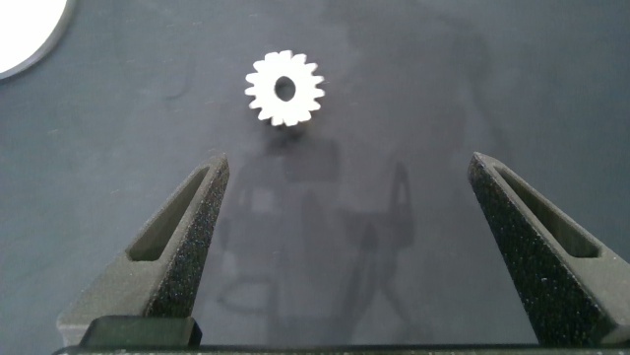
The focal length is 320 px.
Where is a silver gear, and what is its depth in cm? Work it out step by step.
Location: (283, 64)
Edges: (284, 50), (284, 123)
Size in pixels = 123 − 50 = 73 px
Real size ≈ 4.0 cm
Distance from the camera = focal length × real size ÷ size in pixels = 320 × 4.0 ÷ 73 = 17.5 cm
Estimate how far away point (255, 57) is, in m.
0.202
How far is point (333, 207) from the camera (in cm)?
21.6
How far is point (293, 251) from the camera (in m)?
0.218
